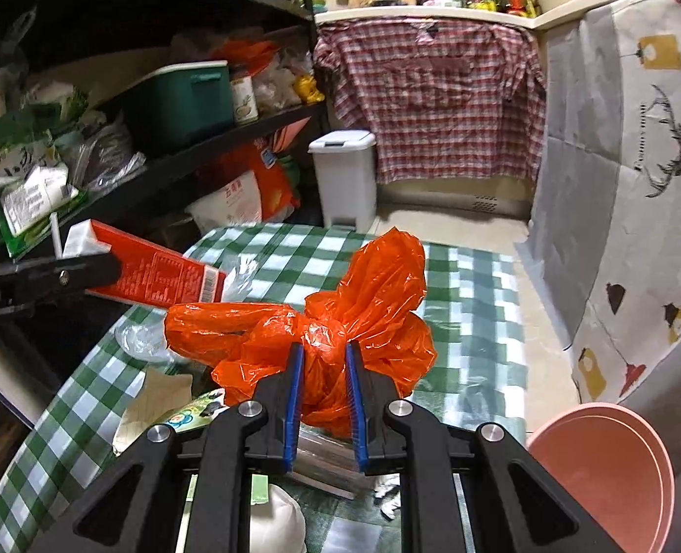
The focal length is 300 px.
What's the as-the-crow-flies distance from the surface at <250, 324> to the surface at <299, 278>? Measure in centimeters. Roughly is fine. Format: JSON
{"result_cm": 24}

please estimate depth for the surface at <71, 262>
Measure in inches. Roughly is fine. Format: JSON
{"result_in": 4}

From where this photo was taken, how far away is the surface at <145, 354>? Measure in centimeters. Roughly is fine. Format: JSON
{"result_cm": 27}

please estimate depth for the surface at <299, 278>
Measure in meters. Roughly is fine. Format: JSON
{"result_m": 0.37}

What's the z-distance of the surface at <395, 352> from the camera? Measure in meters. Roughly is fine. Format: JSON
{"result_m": 0.13}

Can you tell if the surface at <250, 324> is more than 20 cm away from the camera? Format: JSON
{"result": false}

